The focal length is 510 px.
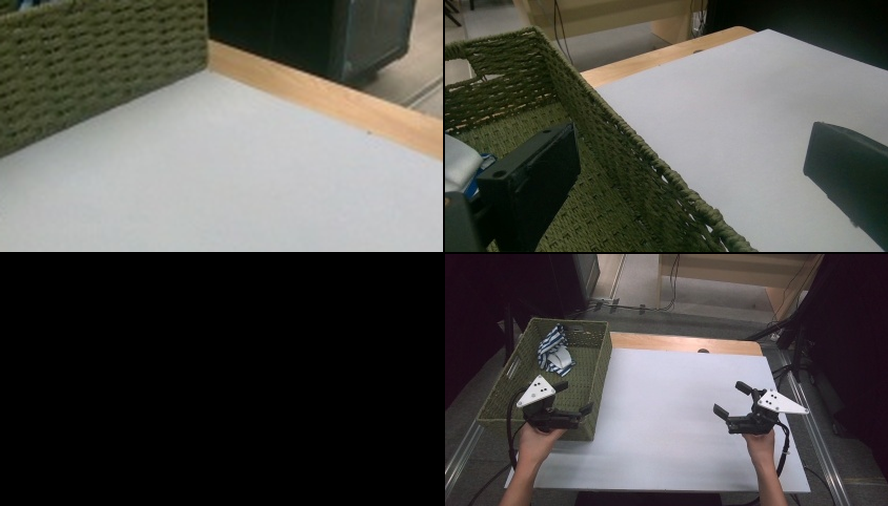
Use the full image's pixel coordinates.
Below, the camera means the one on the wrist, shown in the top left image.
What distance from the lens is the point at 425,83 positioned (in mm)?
2072

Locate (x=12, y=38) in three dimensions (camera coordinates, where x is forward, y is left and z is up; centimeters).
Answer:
(40.2, 16.7, 7.0)

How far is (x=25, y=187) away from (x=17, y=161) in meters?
0.039

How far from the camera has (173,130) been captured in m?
0.473

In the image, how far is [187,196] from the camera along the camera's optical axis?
0.392 meters

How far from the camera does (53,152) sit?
441 mm

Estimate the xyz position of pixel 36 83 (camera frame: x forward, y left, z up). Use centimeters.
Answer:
(42.9, 15.8, 3.6)

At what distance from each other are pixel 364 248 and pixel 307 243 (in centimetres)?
3.7

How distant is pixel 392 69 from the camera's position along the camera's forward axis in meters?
2.196

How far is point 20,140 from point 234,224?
20.4cm

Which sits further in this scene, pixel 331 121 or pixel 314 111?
pixel 314 111

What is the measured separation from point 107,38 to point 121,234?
19.4cm

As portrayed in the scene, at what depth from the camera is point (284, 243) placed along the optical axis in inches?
13.73

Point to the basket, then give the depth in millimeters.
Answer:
[62, 53], 438 millimeters

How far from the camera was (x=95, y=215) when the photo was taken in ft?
1.228

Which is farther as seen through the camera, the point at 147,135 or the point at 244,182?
the point at 147,135

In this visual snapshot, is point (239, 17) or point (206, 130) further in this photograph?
point (239, 17)

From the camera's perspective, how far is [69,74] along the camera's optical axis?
1.472 feet
